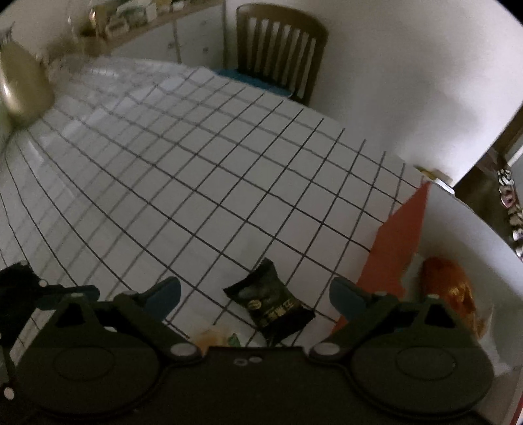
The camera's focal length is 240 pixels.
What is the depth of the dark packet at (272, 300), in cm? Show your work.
True span ~ 4.3 cm
Edge pixels: (251, 318), (287, 289)
Span in the image = sqrt((287 - 251)**2 + (318 - 289)**2) = 46 px
Distance from the camera = focal length * true span / span in the image = 240 * 4.3 / 46 = 22.4 cm
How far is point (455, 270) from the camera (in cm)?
20.2
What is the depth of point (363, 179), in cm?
31.4
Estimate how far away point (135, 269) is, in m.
0.246
